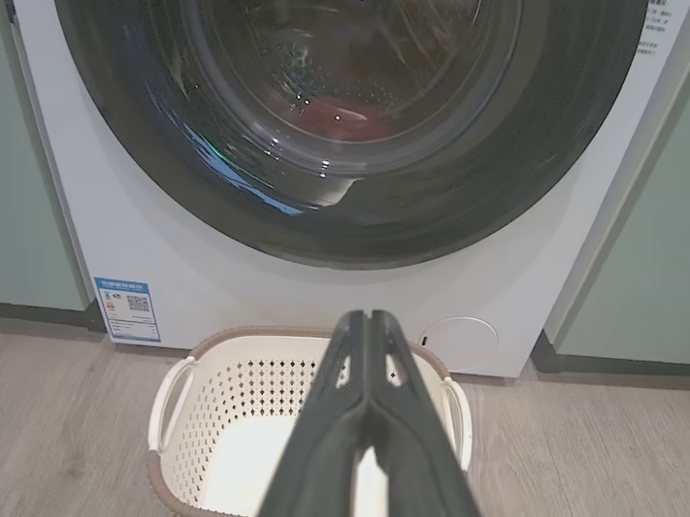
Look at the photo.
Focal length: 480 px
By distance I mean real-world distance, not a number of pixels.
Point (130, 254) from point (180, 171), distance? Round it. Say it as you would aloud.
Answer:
seventeen centimetres
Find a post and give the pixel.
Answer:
not visible
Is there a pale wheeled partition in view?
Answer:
no
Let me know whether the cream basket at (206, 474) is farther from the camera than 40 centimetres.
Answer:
yes
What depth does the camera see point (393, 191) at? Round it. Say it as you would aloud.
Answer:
fifty centimetres
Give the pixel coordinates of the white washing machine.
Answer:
(151, 251)
